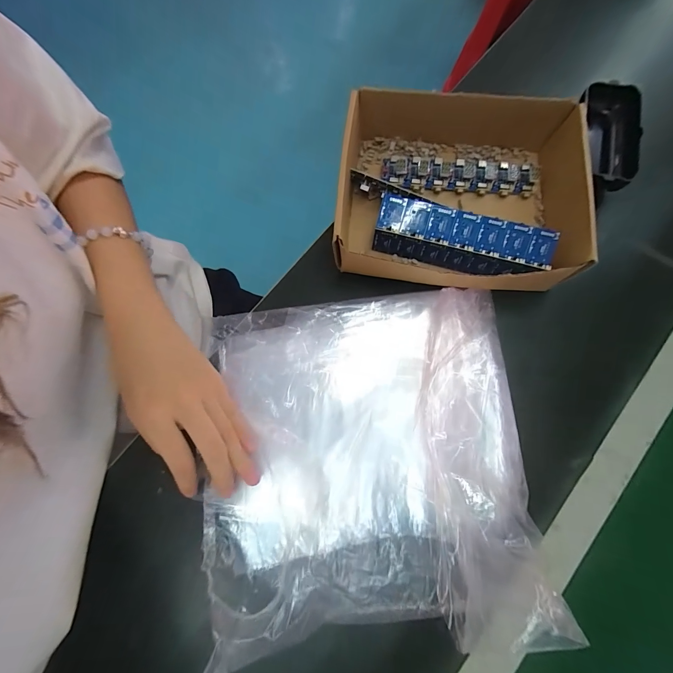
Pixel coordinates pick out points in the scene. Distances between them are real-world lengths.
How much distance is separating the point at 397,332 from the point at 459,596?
0.196 m

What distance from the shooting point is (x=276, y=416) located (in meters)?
0.263

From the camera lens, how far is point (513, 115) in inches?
11.69

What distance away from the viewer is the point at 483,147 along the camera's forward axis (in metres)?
0.326

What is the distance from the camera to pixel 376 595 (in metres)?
0.229

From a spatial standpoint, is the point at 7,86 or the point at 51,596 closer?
the point at 51,596

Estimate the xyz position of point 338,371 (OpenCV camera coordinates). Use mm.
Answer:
(2, 31, 273)

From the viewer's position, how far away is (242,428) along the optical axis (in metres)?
0.255

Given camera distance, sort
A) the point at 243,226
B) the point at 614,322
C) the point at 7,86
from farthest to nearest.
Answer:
the point at 243,226 > the point at 614,322 > the point at 7,86

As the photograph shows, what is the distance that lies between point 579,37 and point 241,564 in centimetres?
97.8

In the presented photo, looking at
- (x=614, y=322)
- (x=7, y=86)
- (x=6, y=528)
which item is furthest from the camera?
(x=614, y=322)

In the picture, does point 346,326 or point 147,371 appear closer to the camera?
point 147,371

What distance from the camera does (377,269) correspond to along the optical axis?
0.898 ft

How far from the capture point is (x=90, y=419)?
0.868 feet

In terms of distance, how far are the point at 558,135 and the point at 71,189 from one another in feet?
1.463

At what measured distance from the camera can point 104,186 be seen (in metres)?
0.297

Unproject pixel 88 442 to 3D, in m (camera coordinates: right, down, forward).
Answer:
(-0.206, 0.088, 0.257)

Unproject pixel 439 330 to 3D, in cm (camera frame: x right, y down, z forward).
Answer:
(8.9, -0.5, 27.1)

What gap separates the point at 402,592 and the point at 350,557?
0.144 ft

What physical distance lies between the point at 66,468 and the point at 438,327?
12.41 inches

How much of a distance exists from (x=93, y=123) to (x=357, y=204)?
242 millimetres

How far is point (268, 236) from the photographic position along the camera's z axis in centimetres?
232.5

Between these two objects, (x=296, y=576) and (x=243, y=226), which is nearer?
(x=296, y=576)
